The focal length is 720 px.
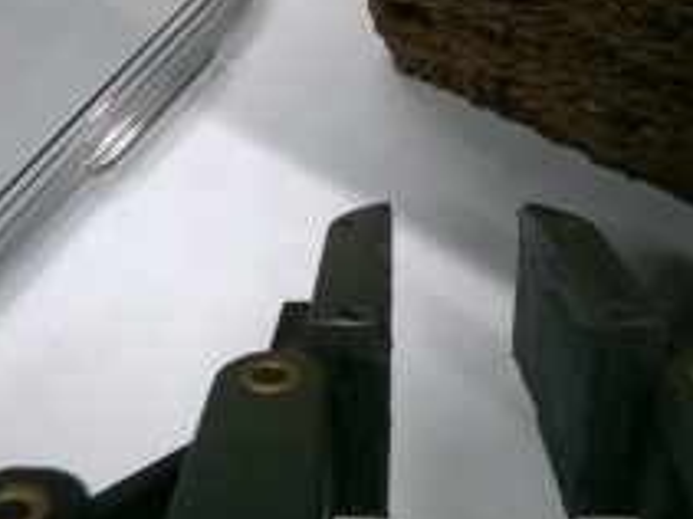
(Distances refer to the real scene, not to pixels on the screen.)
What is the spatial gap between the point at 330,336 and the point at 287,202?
7.7 centimetres

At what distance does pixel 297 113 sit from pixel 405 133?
26mm

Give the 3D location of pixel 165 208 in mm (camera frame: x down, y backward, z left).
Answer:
(-11, -155, 38)

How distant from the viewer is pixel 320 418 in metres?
0.067

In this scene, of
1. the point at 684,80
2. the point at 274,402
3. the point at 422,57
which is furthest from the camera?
the point at 422,57

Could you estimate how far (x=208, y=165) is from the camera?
15.9 cm

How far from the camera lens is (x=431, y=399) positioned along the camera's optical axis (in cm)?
12.6

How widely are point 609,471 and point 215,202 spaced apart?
104 millimetres

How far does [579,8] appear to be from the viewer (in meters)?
0.113

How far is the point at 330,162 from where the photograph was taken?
0.153m

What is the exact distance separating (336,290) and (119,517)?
3.1 cm

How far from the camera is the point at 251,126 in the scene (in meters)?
0.162

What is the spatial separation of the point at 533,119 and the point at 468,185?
19 mm

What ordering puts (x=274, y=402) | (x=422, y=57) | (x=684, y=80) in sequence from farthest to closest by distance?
(x=422, y=57) > (x=684, y=80) > (x=274, y=402)

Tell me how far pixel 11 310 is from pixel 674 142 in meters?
0.133

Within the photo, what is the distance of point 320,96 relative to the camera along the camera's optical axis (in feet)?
0.531

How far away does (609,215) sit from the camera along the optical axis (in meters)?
0.136

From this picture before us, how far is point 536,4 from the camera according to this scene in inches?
4.71

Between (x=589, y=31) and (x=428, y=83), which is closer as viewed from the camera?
(x=589, y=31)

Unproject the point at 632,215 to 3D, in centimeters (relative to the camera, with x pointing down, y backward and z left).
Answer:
(-0.9, -13.5, -5.6)

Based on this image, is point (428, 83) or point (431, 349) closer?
point (431, 349)

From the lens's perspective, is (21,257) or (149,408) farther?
(21,257)

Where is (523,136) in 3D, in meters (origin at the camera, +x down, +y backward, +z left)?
(-0.026, -0.147, -0.038)
